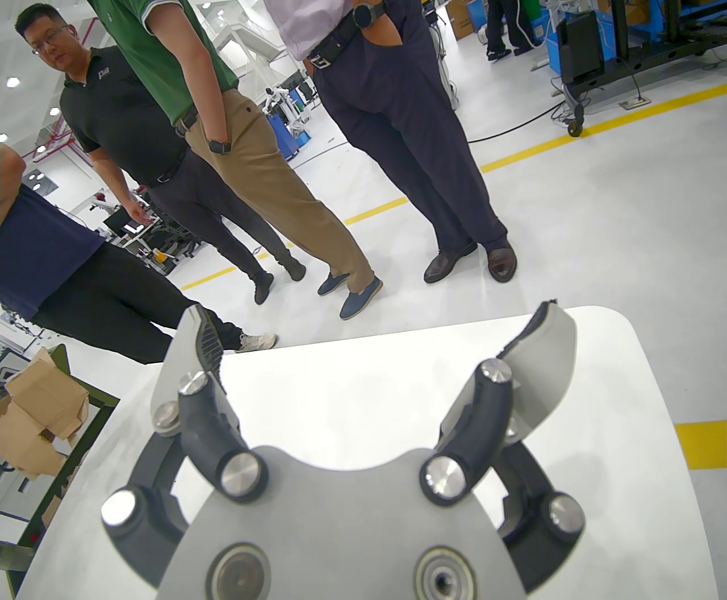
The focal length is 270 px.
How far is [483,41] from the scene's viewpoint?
10.837 feet

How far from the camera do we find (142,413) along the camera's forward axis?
0.562 m

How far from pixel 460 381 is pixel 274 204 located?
3.062ft

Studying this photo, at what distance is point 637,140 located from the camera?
108.0cm

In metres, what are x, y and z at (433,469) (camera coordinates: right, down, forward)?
(0.016, 0.037, 0.055)

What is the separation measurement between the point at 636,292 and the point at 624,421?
84.7 cm

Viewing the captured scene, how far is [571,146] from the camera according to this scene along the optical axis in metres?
1.289

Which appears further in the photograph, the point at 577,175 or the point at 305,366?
the point at 577,175

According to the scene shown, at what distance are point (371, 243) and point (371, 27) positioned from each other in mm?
1109

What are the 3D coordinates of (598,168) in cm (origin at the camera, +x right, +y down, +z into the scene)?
(107.0, -54.4, 110.9)

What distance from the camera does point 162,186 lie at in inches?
48.78

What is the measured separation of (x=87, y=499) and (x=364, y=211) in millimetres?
1888

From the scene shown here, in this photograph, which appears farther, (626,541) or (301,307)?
(301,307)

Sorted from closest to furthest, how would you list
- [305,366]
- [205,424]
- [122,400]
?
[205,424]
[305,366]
[122,400]

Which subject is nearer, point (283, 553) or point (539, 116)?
point (283, 553)

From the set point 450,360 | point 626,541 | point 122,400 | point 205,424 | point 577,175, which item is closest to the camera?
point 205,424

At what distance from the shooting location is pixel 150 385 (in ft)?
2.044

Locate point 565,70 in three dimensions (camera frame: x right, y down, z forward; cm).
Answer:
(109.9, -116.1, 128.5)

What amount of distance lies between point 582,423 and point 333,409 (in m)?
0.251

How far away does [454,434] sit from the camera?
66 mm

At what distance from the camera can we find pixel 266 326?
1.668 m

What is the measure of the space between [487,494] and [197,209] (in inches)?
64.41

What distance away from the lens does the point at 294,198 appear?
3.334 feet
